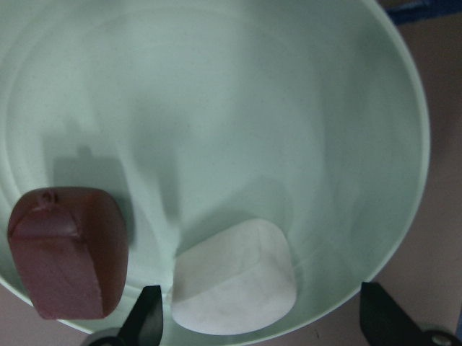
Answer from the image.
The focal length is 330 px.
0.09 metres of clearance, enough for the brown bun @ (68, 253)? yes
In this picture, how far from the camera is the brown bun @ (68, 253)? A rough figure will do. 0.13 metres
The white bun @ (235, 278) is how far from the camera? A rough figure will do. 0.14 metres
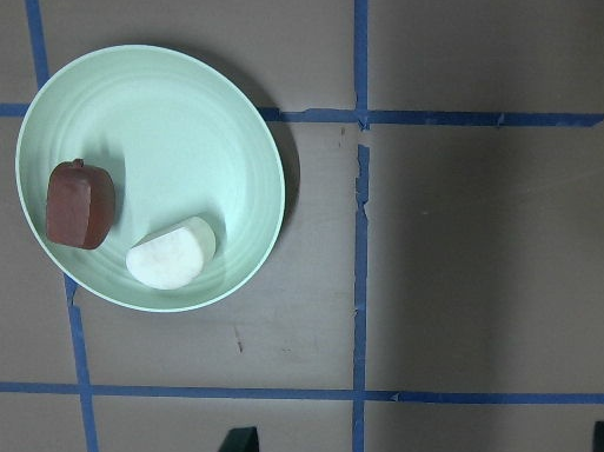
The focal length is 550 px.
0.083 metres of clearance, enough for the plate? no
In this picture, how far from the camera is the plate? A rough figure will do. 0.41 metres
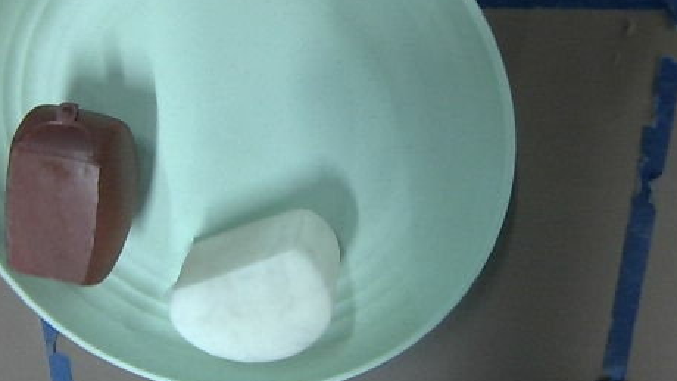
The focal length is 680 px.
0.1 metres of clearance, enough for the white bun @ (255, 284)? yes
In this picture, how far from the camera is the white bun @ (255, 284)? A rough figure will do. 0.23 metres
